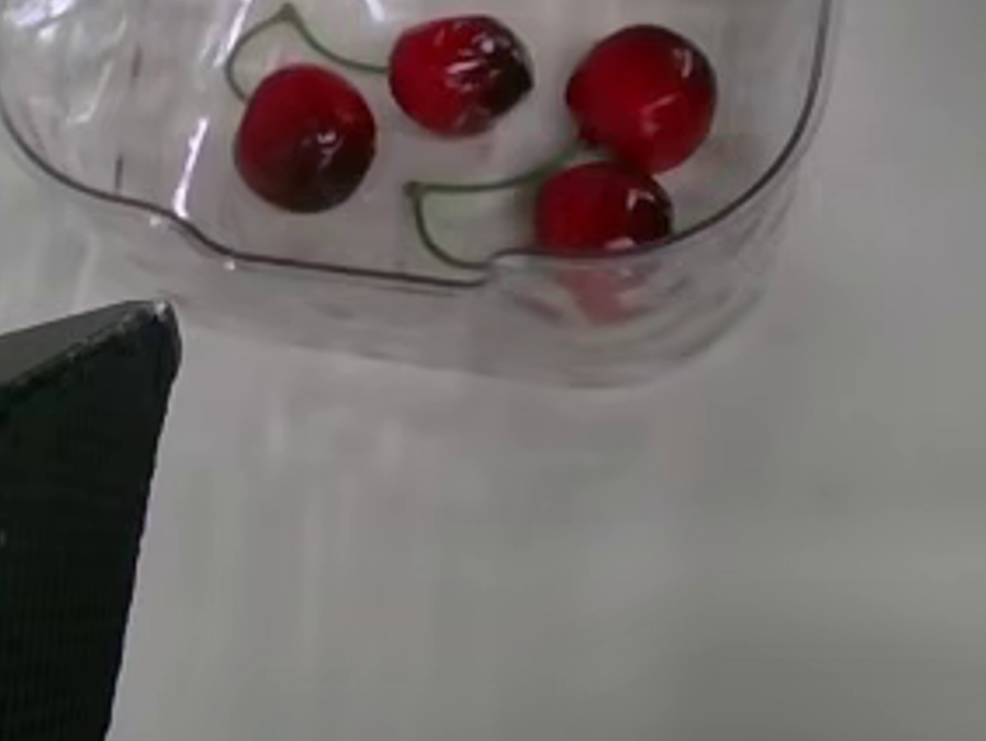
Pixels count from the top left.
In the real world, how wide is the red cherry at pixel (309, 124)?
A) 29 millimeters
B) 4 millimeters
C) 8 millimeters
D) 16 millimeters
A
Tell me the distance from the viewpoint to the red cherry at pixel (309, 124).
A) 297 millimeters
B) 53 millimeters
C) 95 millimeters
D) 168 millimeters
A
